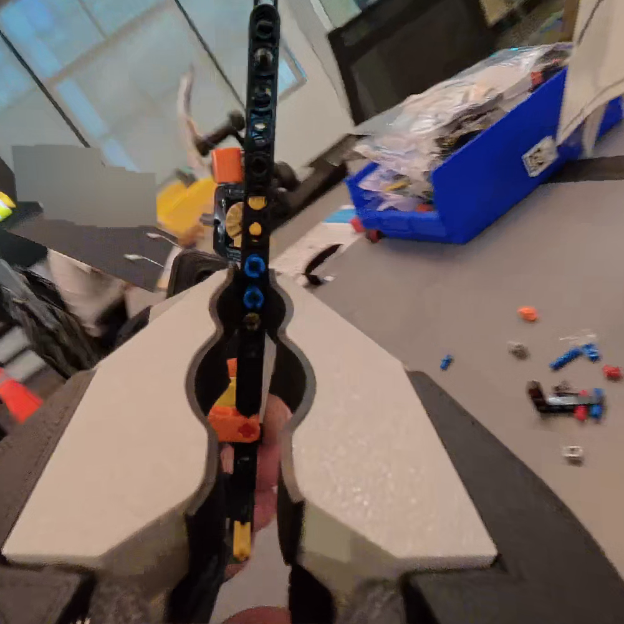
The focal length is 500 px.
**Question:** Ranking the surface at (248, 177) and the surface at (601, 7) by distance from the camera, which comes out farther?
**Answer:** the surface at (601, 7)

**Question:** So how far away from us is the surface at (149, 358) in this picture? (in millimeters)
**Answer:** 93 millimetres

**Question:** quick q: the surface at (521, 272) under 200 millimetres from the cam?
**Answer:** no

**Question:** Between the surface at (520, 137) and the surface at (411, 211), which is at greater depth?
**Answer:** the surface at (411, 211)

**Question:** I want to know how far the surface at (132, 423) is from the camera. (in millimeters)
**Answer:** 79 millimetres

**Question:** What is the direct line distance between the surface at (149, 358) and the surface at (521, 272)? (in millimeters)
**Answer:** 484 millimetres

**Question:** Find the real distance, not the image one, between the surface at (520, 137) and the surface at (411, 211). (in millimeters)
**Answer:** 159 millimetres

